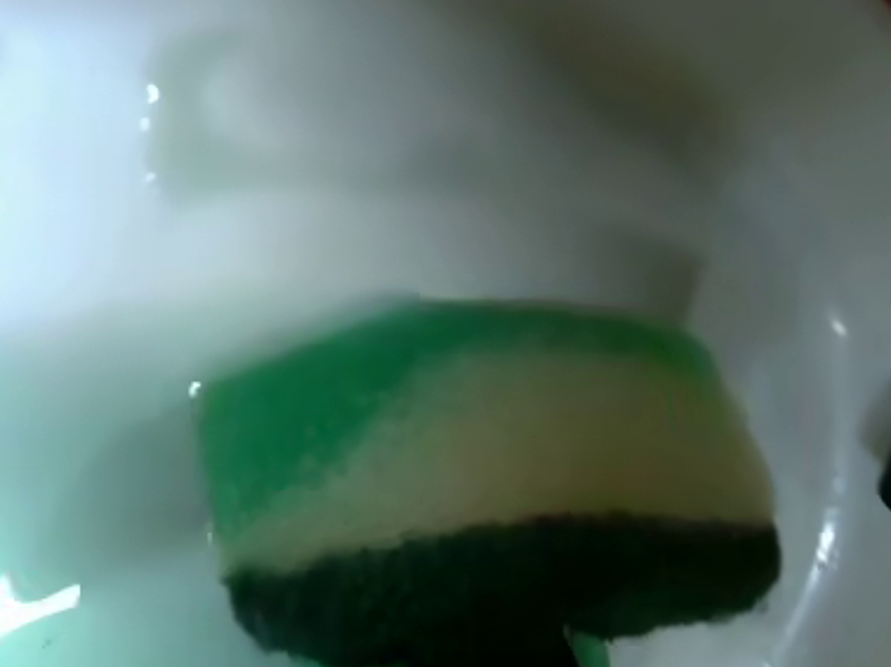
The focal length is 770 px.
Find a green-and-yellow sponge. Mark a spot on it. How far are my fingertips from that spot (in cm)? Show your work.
Where the fingertips would meet: at (490, 664), depth ≈ 9.5 cm
Green-and-yellow sponge: at (484, 477), depth ≈ 7.2 cm
Ahead = object depth - fingertip depth = 7.2 - 9.5 = -2.3 cm
Right of the fingertips ≈ 0.0 cm
Down from the fingertips ≈ -2.6 cm
Total distance = √(ahead² + right² + down²) = √((-2.3)² + 0.0² + (-2.6)²) = 3.5 cm
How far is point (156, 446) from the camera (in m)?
0.069
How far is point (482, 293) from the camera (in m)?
0.074
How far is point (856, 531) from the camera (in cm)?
11.0
